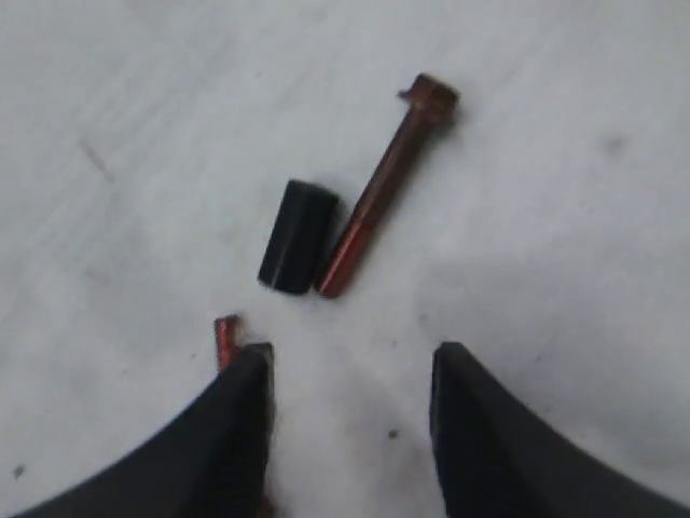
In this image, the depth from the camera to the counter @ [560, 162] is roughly 15.9 cm.
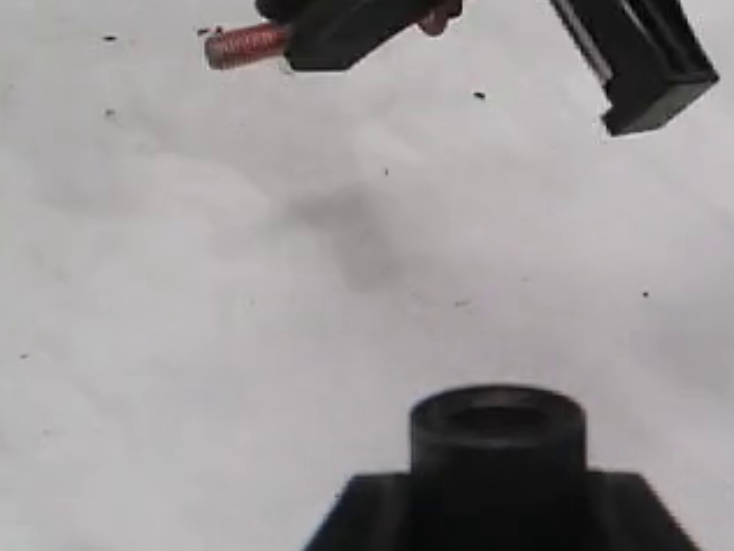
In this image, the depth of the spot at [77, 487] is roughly 27.2 cm.
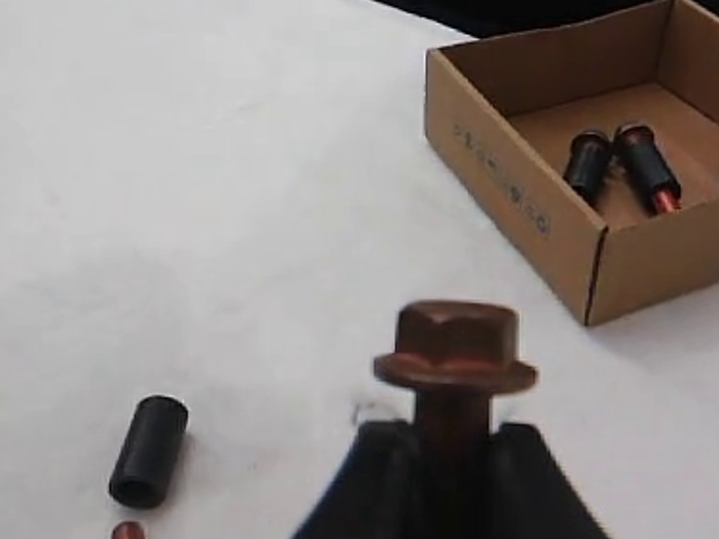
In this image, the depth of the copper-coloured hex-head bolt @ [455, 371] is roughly 10.8 cm.
